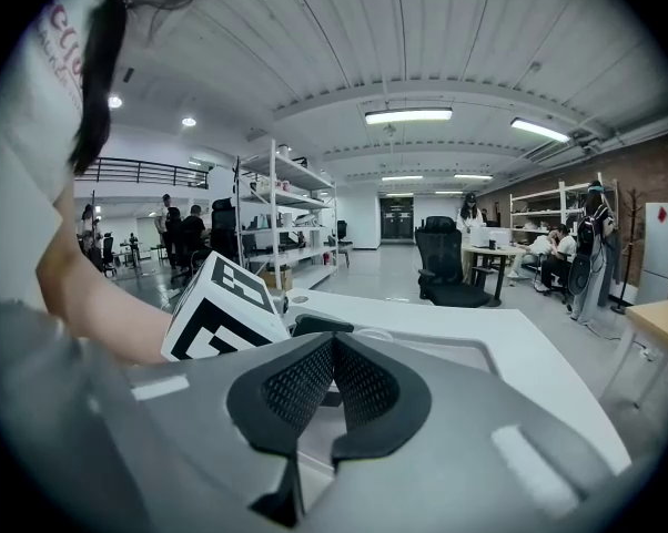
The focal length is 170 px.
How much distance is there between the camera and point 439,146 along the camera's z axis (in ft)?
8.58

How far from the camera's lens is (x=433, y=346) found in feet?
0.86

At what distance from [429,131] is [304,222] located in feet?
9.25

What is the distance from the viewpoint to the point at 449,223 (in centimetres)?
137.9

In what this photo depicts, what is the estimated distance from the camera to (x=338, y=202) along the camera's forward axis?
485.0 cm

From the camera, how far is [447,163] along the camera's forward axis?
341.7cm

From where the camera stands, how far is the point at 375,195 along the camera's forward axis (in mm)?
4441

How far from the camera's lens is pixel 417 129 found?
7.333 ft

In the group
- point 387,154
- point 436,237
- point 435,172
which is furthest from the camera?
point 435,172

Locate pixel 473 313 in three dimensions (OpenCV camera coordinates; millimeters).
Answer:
(379, 133, 372)

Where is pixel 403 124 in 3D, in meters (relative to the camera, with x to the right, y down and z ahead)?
(1.169, -2.402, 2.167)

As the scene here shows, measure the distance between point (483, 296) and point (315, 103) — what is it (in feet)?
9.09

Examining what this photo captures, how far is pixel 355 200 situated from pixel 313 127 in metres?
2.55

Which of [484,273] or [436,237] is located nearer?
[484,273]

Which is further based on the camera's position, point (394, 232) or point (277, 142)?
point (394, 232)

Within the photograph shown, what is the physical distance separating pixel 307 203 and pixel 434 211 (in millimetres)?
3849

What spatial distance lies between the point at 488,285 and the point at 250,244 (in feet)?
12.52

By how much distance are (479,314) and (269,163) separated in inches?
86.24

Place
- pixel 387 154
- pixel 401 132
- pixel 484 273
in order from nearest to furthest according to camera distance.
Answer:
pixel 484 273 → pixel 401 132 → pixel 387 154

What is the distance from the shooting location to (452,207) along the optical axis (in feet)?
13.19

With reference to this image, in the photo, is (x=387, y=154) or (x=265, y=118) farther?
(x=387, y=154)

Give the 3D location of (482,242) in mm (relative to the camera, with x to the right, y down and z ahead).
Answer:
(1714, -264, 1542)

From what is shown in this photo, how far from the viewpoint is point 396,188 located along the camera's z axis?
436.4 centimetres
